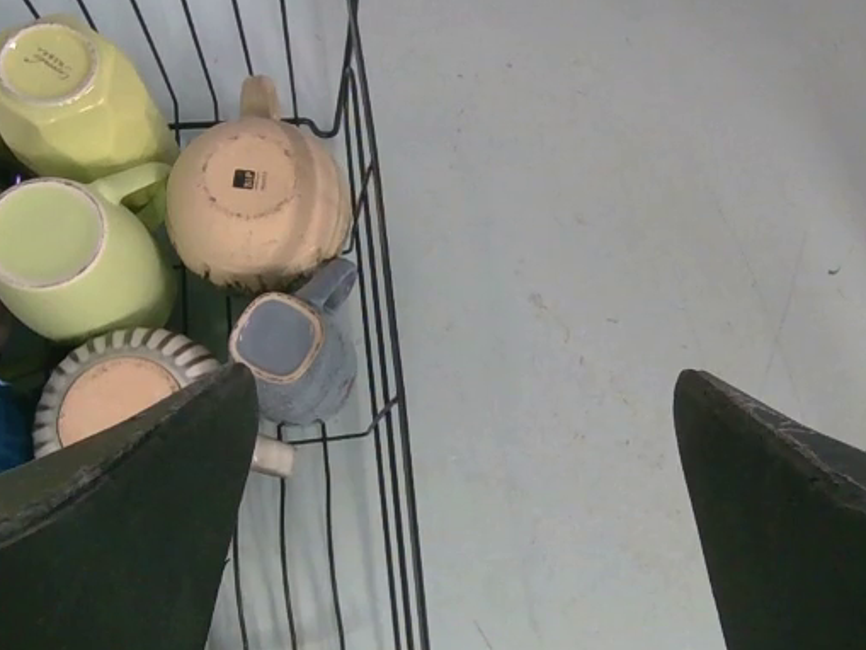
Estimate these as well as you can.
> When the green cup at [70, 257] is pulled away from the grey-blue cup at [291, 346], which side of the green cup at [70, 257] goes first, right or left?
left
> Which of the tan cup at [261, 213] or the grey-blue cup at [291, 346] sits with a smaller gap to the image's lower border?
the grey-blue cup
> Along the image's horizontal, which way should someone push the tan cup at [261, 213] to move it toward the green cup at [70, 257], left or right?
left
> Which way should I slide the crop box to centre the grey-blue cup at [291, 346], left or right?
left
